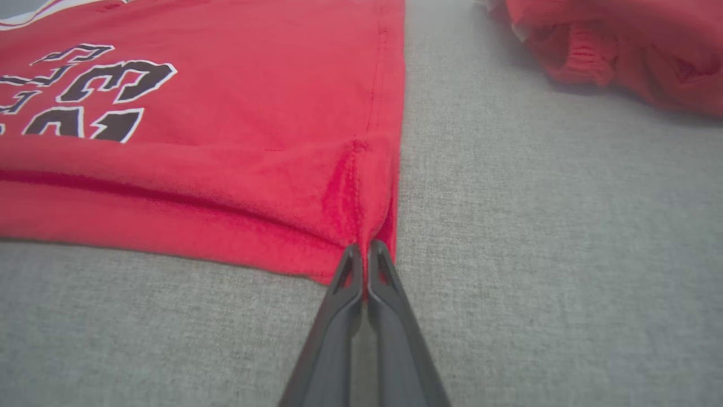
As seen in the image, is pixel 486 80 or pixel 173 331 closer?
pixel 173 331

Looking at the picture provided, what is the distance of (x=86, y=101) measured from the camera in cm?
16.4

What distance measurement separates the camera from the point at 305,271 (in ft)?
0.351

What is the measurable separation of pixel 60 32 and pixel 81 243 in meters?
0.238

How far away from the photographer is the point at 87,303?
112mm

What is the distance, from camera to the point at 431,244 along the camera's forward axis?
0.373 feet

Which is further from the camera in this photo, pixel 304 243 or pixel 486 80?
pixel 486 80

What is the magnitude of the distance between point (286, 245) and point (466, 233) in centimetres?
7.4

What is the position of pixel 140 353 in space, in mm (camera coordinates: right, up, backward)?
(-81, -47, -99)

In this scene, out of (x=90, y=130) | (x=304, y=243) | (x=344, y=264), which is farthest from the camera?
(x=90, y=130)

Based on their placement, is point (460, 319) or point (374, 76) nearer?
point (460, 319)

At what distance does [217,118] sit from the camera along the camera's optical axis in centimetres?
15.2

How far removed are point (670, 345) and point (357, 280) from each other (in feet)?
0.340

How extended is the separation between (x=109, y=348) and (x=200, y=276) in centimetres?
4.2

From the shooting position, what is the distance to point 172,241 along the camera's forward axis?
0.117 meters

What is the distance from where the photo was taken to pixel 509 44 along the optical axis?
0.638ft

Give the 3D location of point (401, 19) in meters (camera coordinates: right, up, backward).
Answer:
(0.031, 0.159, -0.214)

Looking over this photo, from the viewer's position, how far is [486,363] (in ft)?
0.290

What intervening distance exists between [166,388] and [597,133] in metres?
0.217

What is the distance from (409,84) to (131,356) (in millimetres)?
191

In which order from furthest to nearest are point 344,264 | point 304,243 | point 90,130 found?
point 90,130, point 304,243, point 344,264

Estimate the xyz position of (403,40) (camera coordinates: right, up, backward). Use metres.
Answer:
(0.030, 0.134, -0.202)

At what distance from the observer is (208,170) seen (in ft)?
0.403
